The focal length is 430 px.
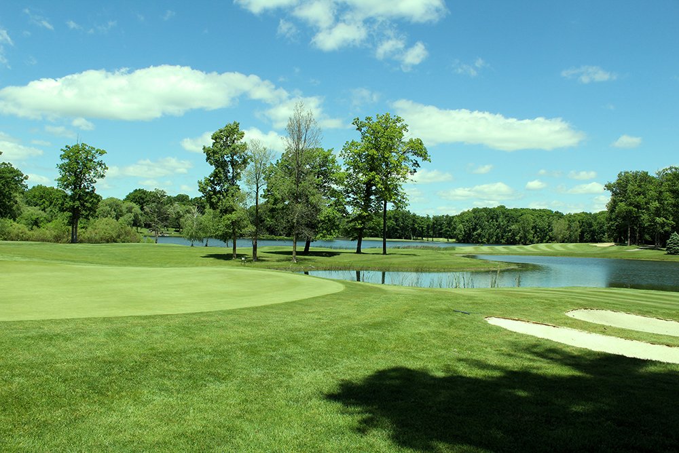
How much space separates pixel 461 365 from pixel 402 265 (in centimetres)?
3266

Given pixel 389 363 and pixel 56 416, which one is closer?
pixel 56 416

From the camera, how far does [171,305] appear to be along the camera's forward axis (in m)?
11.9

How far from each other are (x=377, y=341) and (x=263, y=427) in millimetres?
4626

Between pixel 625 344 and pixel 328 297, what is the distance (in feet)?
27.1

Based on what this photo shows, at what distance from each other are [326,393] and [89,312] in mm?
7056

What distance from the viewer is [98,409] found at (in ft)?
17.7

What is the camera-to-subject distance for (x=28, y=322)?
29.0ft

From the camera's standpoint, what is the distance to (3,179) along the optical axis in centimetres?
5841

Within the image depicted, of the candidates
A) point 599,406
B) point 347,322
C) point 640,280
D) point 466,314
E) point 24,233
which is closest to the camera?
point 599,406

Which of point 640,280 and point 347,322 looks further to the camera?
point 640,280

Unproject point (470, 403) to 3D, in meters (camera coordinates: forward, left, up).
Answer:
(6.02, -1.83, -2.47)

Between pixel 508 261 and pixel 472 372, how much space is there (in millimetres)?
51236

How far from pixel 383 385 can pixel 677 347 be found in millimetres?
8327

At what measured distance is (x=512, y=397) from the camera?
630cm

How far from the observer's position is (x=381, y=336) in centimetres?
980

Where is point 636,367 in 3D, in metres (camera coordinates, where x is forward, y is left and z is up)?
(8.17, -5.64, -2.67)

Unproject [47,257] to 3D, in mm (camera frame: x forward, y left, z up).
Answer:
(34875, 23618, -2474)

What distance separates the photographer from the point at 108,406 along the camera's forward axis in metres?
5.50

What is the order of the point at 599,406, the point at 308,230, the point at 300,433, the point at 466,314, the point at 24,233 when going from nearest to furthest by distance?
the point at 300,433
the point at 599,406
the point at 466,314
the point at 308,230
the point at 24,233

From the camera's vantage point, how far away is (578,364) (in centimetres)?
836

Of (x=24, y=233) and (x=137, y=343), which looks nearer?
(x=137, y=343)

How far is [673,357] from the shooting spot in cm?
959
